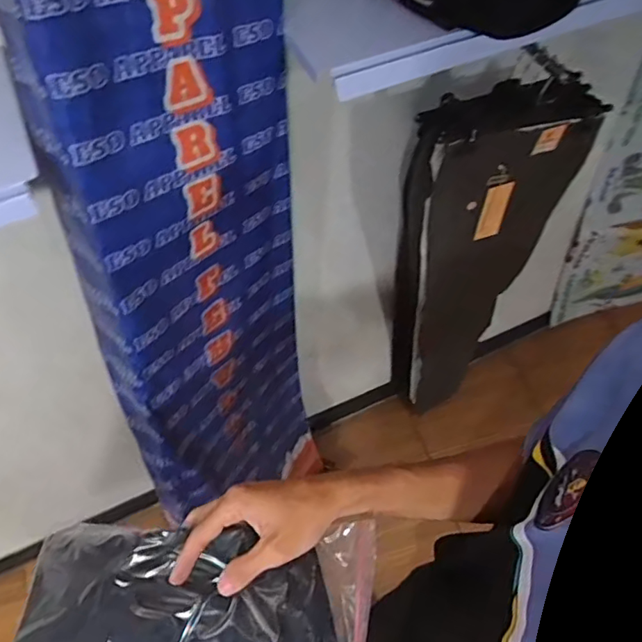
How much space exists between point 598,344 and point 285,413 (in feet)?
3.74

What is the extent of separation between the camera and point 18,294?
1073mm

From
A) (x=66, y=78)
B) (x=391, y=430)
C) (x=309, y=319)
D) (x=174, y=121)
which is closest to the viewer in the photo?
(x=66, y=78)

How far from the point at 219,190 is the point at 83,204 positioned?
0.20 metres

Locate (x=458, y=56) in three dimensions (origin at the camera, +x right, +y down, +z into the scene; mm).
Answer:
(186, -358, 731)

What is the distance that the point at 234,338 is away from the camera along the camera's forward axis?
102.5 cm

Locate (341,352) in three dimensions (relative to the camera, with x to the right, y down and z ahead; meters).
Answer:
(0.060, 0.092, 1.570)

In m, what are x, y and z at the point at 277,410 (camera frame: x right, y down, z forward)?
(-0.105, 0.215, 1.299)

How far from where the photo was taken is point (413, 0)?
2.433 ft

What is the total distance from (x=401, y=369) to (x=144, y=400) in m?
0.93

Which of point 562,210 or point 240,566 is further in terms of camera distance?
point 562,210

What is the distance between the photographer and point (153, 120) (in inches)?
25.88

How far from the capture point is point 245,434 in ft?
3.94

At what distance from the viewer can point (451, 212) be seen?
100.8 centimetres

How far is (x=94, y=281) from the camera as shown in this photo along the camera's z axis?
753mm

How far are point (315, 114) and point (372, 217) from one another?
32.7cm

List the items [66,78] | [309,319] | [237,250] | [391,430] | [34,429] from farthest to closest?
[391,430], [309,319], [34,429], [237,250], [66,78]

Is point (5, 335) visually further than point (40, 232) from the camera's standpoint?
Yes

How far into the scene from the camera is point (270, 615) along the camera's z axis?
448mm

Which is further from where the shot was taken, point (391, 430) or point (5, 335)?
point (391, 430)

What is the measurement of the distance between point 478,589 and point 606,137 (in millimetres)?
1297

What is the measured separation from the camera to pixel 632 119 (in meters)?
1.35

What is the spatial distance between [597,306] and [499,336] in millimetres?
374
